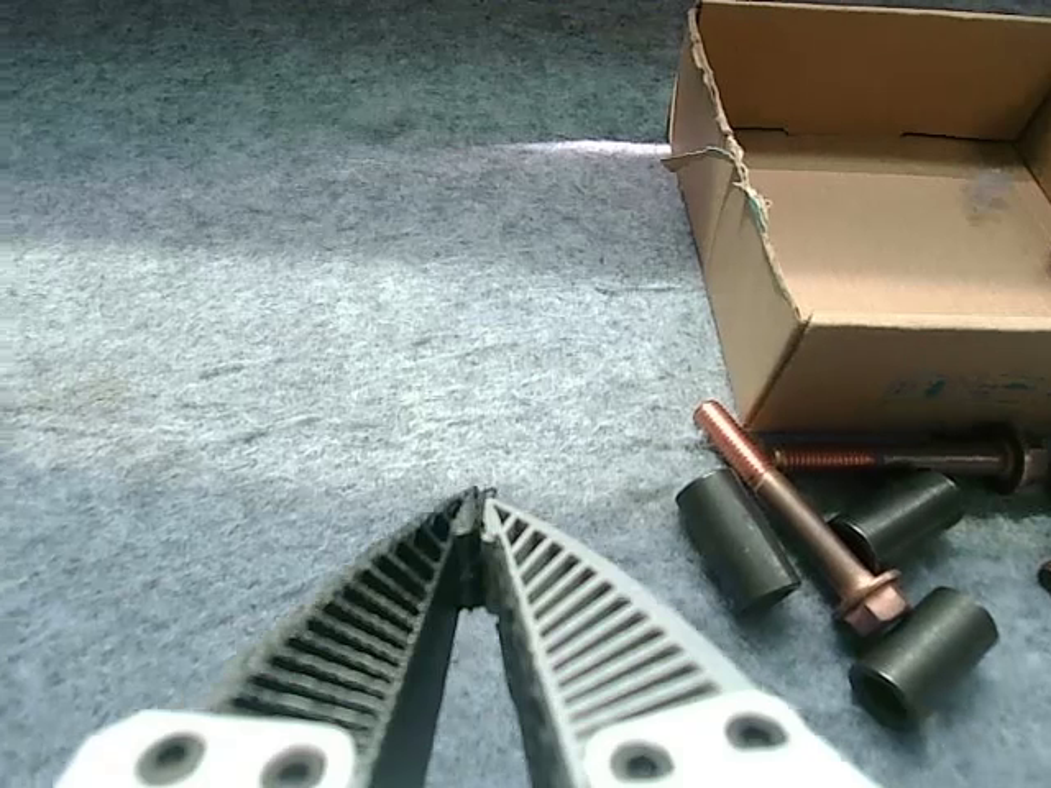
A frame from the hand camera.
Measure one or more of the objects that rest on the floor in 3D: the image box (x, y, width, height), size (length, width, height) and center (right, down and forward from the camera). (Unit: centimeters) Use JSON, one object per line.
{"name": "black cylinder", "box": [849, 588, 149, 139], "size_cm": [3.2, 1.8, 1.6], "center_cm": [9.5, 6.3, 17.9]}
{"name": "black cylinder", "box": [677, 468, 123, 146], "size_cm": [3.5, 1.7, 1.6], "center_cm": [5.3, 4.0, 19.3]}

